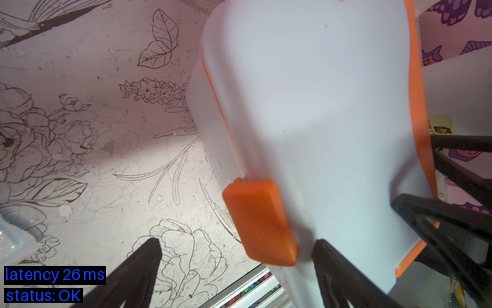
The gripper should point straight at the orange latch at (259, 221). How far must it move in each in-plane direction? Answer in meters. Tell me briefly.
0.011 m to the right and 0.017 m up, roughly.
